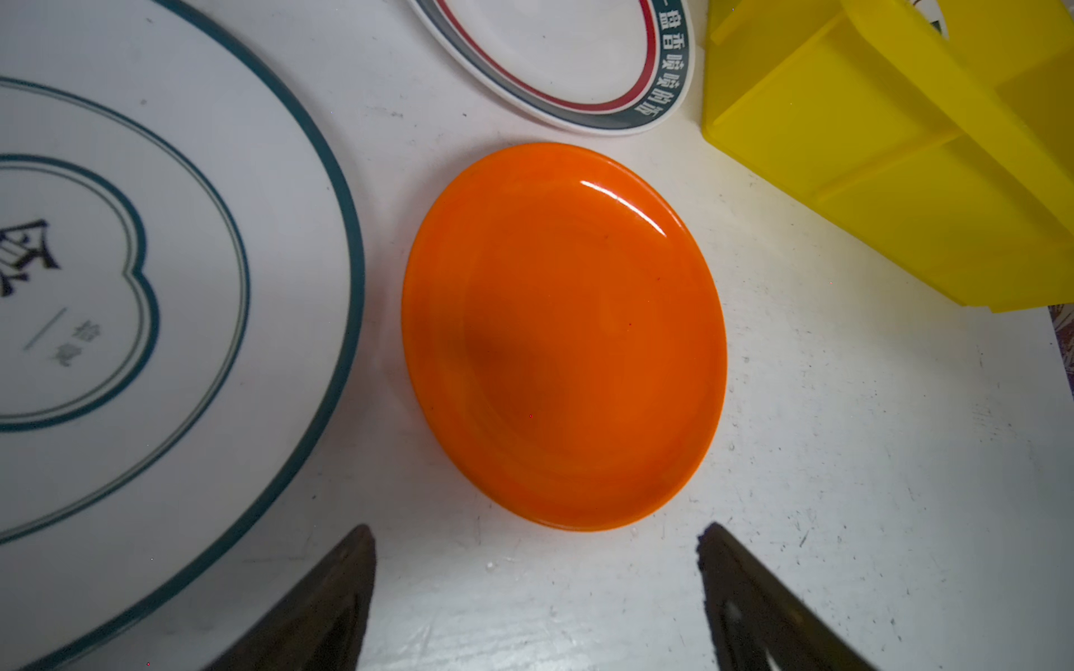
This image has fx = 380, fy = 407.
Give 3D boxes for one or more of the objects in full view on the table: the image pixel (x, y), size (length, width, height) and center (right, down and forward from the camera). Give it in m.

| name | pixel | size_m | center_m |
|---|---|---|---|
| orange plate | [564, 337] | [0.147, 0.146, 0.016] | [0.020, -0.004, 0.166] |

